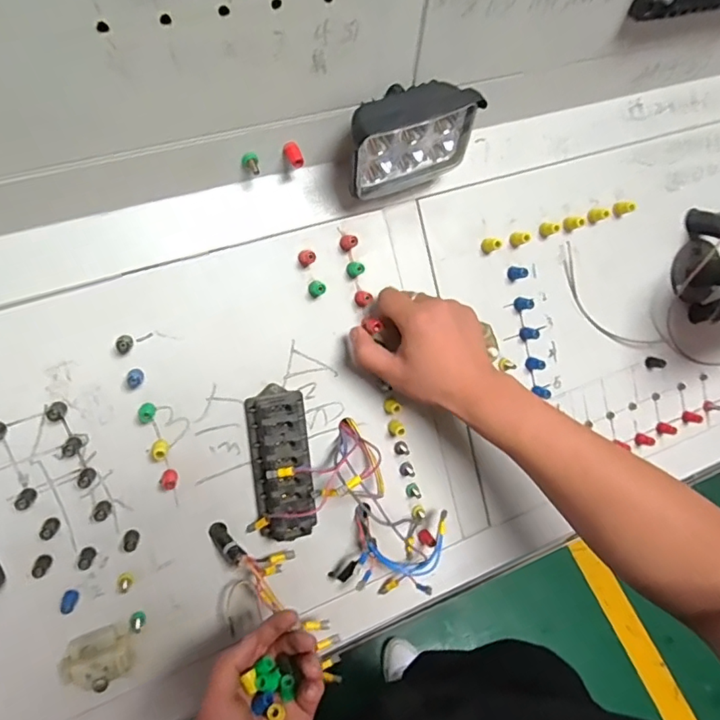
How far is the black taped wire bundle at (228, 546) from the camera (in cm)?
48.0
